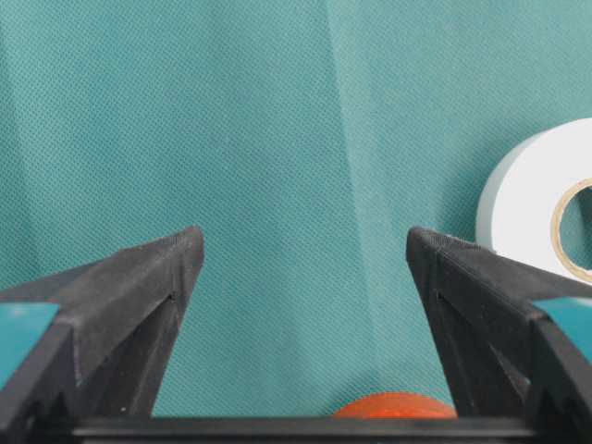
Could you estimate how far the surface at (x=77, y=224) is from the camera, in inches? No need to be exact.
I'd say 8 inches.
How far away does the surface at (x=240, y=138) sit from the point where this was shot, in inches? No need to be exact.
8 inches from the camera.
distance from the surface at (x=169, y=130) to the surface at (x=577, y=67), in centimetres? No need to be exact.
~15 centimetres
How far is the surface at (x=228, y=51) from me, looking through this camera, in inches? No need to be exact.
8 inches.
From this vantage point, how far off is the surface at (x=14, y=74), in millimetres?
Looks like 213 millimetres.
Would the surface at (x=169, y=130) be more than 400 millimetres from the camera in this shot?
no
